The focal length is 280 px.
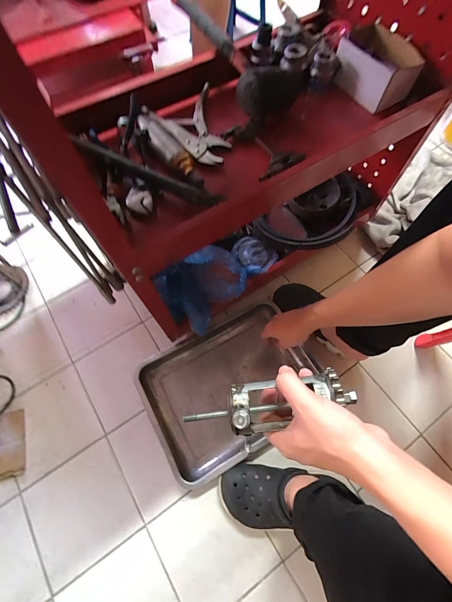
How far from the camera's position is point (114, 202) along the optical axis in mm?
434

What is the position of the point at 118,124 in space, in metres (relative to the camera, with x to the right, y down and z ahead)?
(-0.200, -0.327, 0.527)

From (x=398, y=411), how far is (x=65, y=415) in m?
0.774

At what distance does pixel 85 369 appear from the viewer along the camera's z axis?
691 mm

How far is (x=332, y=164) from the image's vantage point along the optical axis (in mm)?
450

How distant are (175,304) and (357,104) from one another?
53.7 centimetres

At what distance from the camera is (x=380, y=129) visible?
18.01 inches

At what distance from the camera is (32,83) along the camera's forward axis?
17.8cm

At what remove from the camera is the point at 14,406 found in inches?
25.85

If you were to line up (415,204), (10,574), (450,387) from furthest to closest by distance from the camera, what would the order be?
(415,204), (450,387), (10,574)

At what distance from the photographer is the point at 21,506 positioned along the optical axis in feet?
1.901

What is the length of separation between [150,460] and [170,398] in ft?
0.445

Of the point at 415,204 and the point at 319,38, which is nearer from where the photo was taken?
the point at 319,38

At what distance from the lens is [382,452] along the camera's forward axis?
21.4 centimetres

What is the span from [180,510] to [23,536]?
0.310 m

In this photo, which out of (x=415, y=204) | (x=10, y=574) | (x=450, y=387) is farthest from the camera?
(x=415, y=204)

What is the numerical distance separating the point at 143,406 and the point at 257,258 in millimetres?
449

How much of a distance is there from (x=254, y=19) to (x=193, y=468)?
1586 millimetres

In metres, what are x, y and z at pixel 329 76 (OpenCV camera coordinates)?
(0.198, -0.427, 0.542)

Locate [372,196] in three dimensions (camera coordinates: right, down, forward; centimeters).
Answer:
(40.4, -29.0, 78.7)

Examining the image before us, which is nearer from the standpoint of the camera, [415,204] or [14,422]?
[14,422]

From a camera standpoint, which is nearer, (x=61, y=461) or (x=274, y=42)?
(x=274, y=42)

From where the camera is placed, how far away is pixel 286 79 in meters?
0.501
